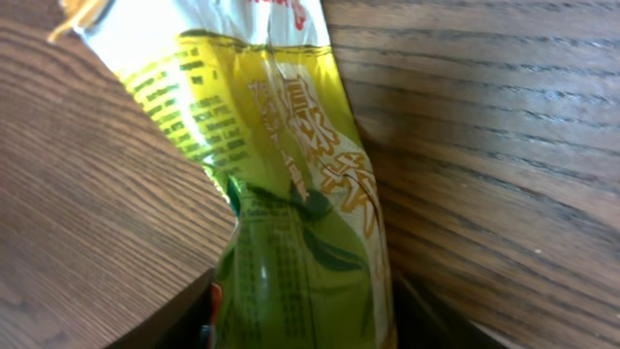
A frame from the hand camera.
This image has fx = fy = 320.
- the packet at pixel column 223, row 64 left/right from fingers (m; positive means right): -0.02
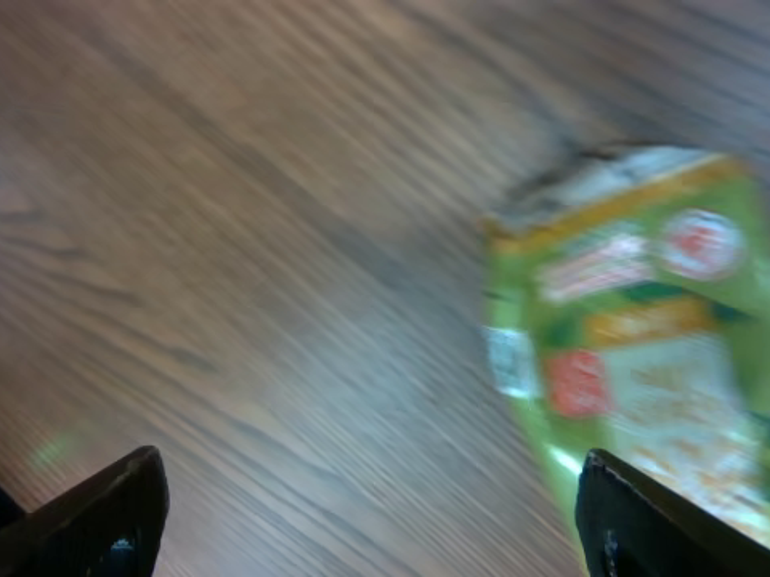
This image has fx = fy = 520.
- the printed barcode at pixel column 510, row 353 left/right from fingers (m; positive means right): 0.03
